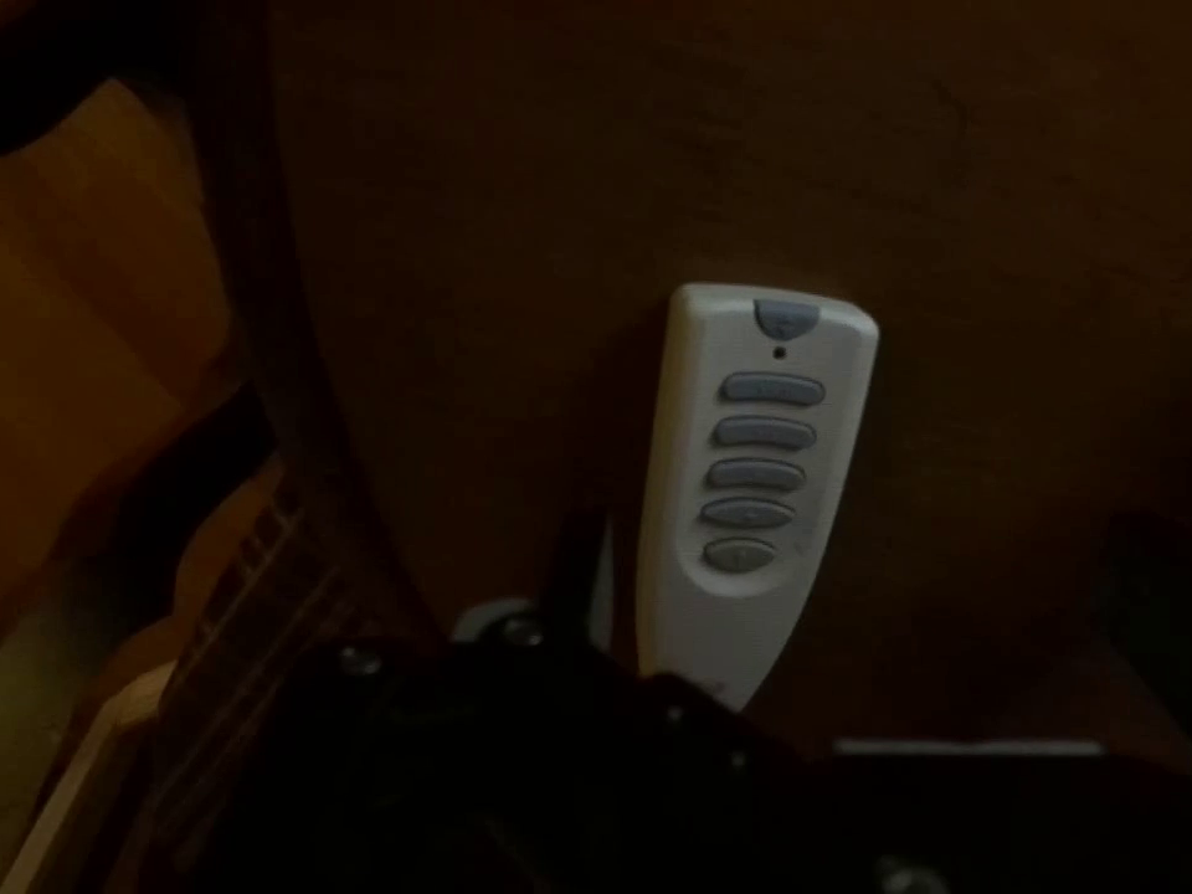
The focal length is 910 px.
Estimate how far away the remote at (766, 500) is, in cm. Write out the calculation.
Actual size: about 4.9 cm
Endpoints: (648, 478), (835, 513)
Apparent size = sqrt((835 - 648)^2 + (513 - 478)^2) = 190 px
Depth = focal length * actual size / apparent size = 910 * 4.9 / 190 = 23.5 cm
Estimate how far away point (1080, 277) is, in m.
0.240
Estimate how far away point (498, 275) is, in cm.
21.4
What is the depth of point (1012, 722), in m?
0.321
